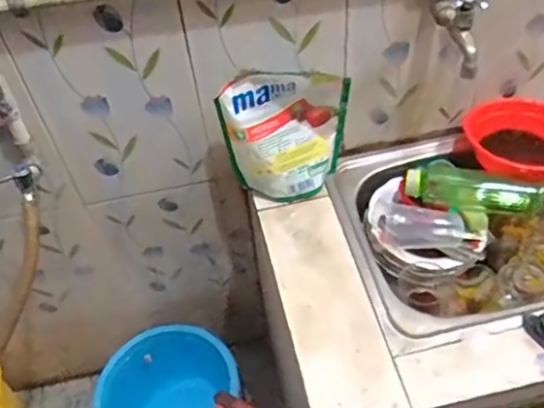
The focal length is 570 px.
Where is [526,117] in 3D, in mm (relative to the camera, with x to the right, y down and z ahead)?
(460, -157, 1034)

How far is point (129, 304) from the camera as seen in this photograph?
1313 mm

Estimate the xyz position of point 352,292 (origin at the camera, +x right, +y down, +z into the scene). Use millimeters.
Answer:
(123, 136, 869)

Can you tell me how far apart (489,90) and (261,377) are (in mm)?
851

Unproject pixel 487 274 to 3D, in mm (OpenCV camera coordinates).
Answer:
(355, 116, 941)

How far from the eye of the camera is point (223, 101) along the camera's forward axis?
85.7 cm

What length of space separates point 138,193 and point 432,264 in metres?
0.536

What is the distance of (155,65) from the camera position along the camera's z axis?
2.794 ft

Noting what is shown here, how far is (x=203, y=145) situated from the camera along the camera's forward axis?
984 millimetres

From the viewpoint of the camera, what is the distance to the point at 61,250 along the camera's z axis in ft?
3.693

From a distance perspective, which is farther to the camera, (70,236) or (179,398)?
(179,398)

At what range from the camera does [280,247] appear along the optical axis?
0.922m

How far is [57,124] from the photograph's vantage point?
89.4 cm

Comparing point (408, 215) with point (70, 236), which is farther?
point (70, 236)

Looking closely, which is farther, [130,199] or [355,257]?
[130,199]

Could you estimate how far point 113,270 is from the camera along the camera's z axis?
1197 mm

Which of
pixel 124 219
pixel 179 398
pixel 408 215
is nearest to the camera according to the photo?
pixel 408 215

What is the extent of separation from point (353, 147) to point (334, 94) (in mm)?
168

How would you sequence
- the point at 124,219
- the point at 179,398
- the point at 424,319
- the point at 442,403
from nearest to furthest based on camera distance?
the point at 442,403
the point at 424,319
the point at 124,219
the point at 179,398

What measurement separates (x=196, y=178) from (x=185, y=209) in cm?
8.5

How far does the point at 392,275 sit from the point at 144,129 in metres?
0.482

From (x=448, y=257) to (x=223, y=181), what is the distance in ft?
1.383

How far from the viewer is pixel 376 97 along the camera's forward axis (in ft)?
3.231
